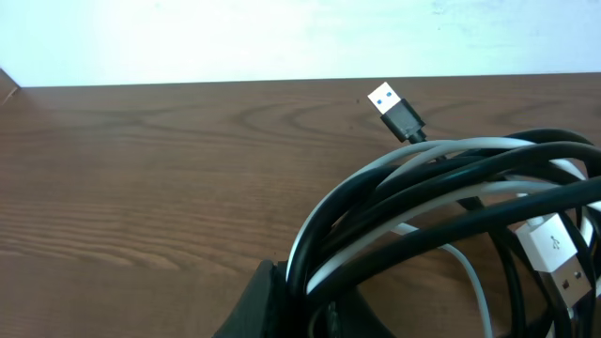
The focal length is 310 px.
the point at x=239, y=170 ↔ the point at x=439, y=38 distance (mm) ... 352
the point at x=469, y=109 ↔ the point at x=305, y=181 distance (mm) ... 269
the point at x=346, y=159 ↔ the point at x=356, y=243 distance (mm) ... 341
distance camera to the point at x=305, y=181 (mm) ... 405
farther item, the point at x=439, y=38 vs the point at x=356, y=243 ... point at x=439, y=38
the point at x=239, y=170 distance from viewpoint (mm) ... 430
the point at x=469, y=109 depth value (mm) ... 450
